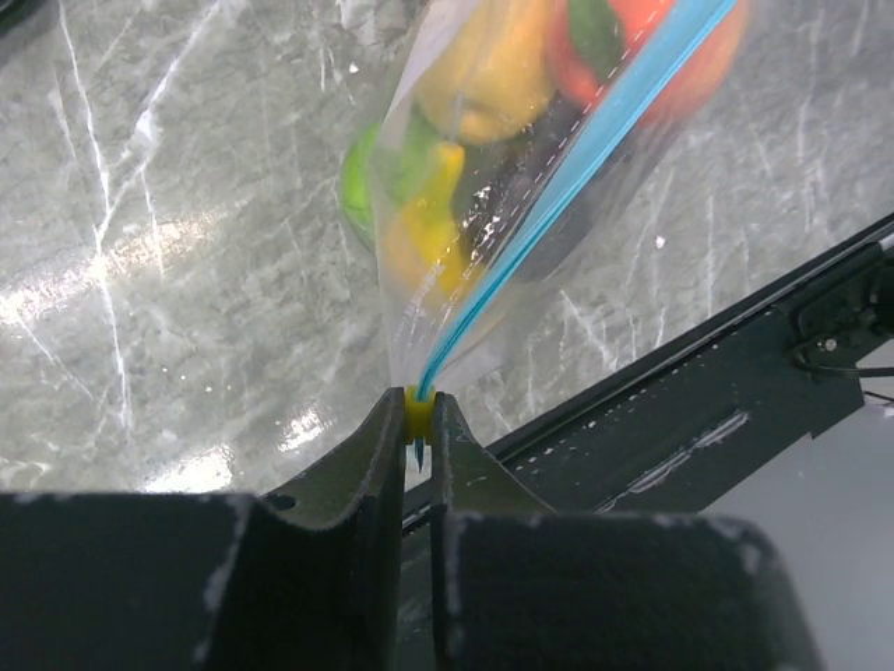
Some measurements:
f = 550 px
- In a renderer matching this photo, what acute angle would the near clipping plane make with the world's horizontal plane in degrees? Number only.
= 18
